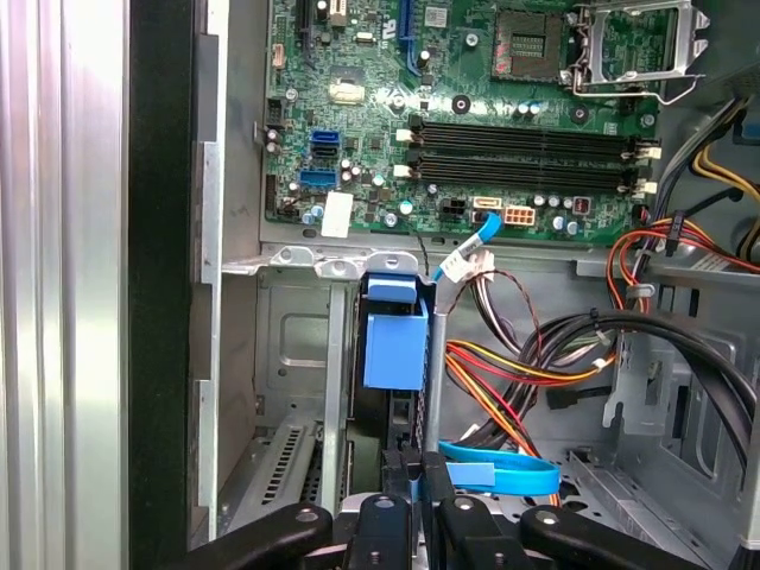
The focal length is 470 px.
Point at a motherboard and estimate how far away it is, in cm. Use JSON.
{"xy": [431, 109], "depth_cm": 29.1}
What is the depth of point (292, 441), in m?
0.29
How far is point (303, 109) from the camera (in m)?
0.29
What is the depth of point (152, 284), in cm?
14.4
